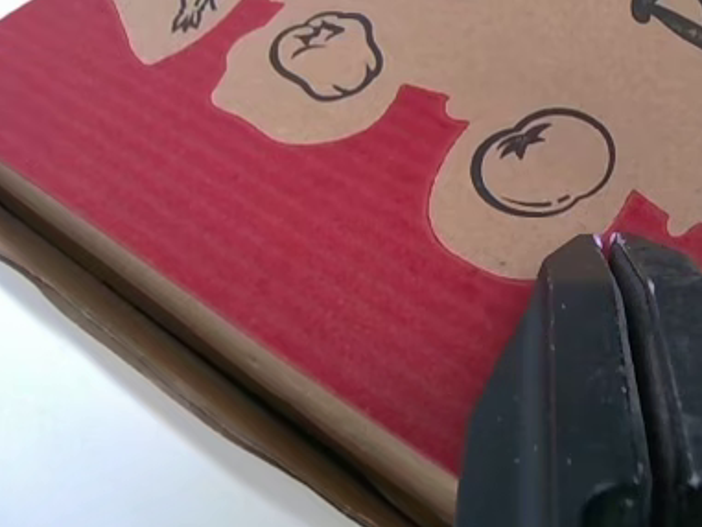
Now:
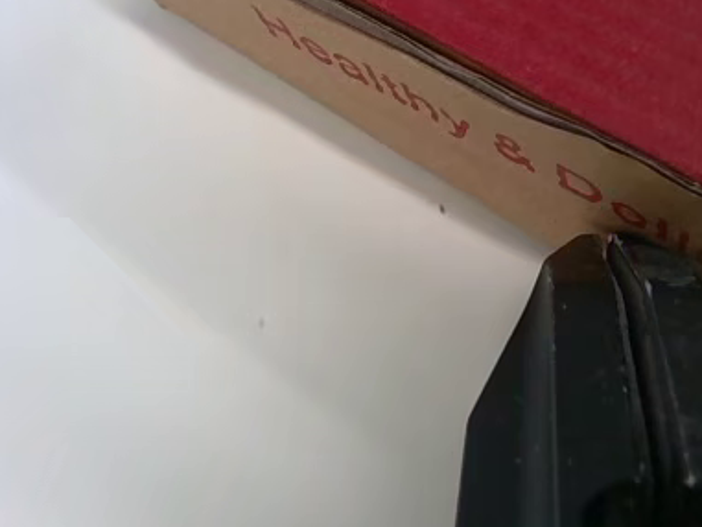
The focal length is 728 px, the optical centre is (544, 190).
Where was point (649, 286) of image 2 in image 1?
on the gripper
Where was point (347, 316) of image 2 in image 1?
hidden
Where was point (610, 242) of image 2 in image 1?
on the gripper
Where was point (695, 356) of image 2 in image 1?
on the gripper
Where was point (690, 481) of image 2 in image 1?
on the gripper
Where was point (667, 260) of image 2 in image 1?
on the gripper
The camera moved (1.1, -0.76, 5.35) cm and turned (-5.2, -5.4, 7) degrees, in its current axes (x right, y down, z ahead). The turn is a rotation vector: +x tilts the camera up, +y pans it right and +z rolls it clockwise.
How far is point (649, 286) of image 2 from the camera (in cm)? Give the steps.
Match in image 1: it moves with the camera, so can't triangulate
Estimated depth: about 8.1 cm
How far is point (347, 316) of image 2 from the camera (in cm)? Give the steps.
Match in image 1: hidden, so can't triangulate
Estimated depth: about 11.1 cm
